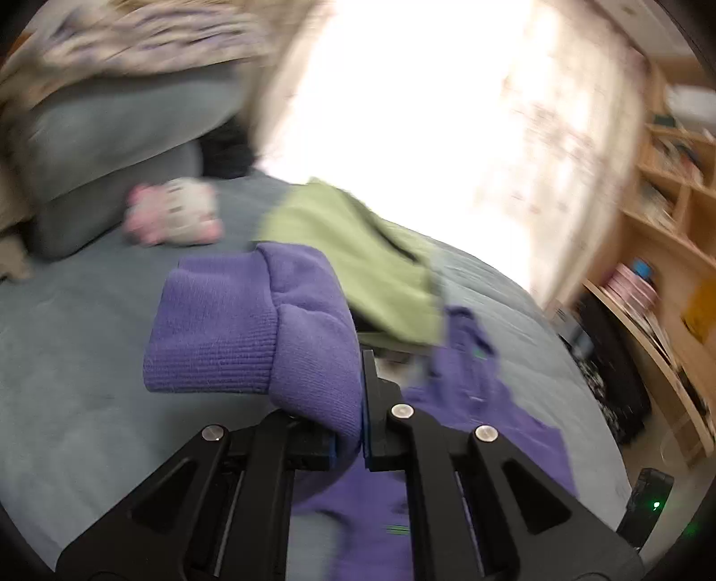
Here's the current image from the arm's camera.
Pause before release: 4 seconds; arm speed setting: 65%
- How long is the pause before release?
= The pause before release is 4 seconds.
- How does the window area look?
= Very bright and overexposed
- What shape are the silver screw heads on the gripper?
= Round
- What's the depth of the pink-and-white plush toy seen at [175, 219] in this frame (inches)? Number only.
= 20.0
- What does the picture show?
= A black gripper holds part of a purple garment above a bed, with a bright curtained window behind and wooden shelves to the right.
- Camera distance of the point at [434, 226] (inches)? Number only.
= 56.5
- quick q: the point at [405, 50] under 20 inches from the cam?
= No.
